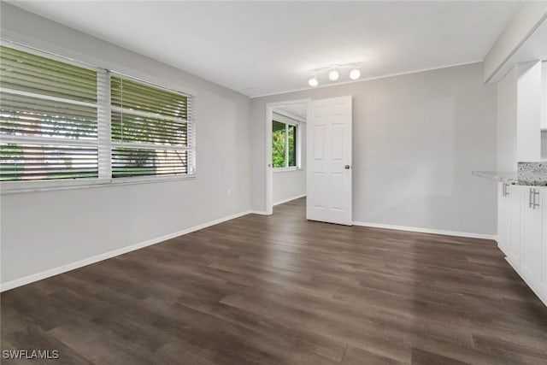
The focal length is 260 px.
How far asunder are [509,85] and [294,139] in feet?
18.1

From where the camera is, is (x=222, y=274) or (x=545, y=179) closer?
(x=545, y=179)

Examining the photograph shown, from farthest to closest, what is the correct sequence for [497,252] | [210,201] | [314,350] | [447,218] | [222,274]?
[210,201]
[447,218]
[497,252]
[222,274]
[314,350]

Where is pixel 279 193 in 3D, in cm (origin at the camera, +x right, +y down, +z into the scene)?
(17, 30, 713)

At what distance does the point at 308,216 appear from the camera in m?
4.96

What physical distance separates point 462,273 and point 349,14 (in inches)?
106

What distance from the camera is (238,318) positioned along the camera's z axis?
1827 mm

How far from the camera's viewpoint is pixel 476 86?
11.8ft

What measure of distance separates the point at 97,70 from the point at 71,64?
0.80 ft

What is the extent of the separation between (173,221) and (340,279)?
259 cm

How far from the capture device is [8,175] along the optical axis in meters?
2.31

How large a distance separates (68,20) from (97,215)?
198 centimetres

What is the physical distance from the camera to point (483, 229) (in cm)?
366

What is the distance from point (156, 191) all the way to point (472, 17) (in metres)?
4.05

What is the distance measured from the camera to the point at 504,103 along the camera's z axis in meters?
3.20

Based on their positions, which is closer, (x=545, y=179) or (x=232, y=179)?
(x=545, y=179)

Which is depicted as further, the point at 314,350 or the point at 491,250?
the point at 491,250

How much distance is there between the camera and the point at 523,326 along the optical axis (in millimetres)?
1709

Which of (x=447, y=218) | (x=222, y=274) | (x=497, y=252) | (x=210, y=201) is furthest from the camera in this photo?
(x=210, y=201)

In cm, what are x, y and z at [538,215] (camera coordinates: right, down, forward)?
(205, 26, 202)

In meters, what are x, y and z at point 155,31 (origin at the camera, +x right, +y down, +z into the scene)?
(-1.24, -1.59, 2.76)

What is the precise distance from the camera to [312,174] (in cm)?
486

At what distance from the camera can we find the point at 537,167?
8.78 feet
